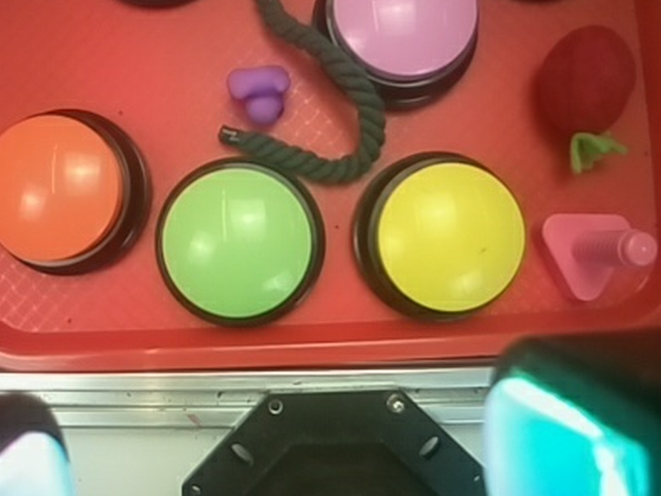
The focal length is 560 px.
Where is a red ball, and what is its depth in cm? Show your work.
Location: (584, 76)
Endpoints: (545, 123), (625, 43)
Size in the image = sqrt((625 - 545)**2 + (123 - 43)**2) = 113 px
True size ~ 5.3 cm
Distance from the camera = focal length * true size / size in the image = 560 * 5.3 / 113 = 26.3 cm
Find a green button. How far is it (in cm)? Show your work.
Location: (239, 239)
Endpoints: (160, 219), (318, 269)
Size in the image = sqrt((318 - 160)**2 + (269 - 219)**2) = 166 px
True size ~ 8.1 cm
Distance from the camera = focal length * true size / size in the image = 560 * 8.1 / 166 = 27.3 cm
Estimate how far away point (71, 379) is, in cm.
28.5
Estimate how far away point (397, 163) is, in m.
0.287
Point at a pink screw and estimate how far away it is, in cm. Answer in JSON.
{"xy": [592, 254], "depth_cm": 27.5}
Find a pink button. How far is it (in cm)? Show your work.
Location: (404, 9)
Endpoints: (330, 12), (476, 12)
Size in the image = 476 - 330 = 146 px
True size ~ 7.2 cm
Distance from the camera = focal length * true size / size in the image = 560 * 7.2 / 146 = 27.6 cm
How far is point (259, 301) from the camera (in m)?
0.263
